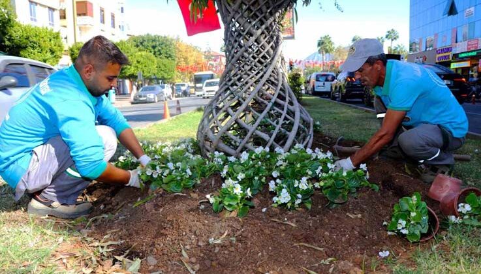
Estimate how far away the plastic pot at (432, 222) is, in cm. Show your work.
Edges: (429, 206), (421, 242)
True size ≈ 21.2 cm
Apparent size = √((429 − 421)² + (242 − 206)²) = 37 px
Focal length ≈ 390 px
Distance from the camera = focal length × true size / apparent size = 390 × 21.2 / 37 = 223.5 cm
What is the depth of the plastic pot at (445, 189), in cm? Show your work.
Edges: (432, 181), (459, 190)
True size ≈ 18.1 cm
Apparent size = √((459 − 432)² + (190 − 181)²) = 28 px
Distance from the camera = focal length × true size / apparent size = 390 × 18.1 / 28 = 252.1 cm
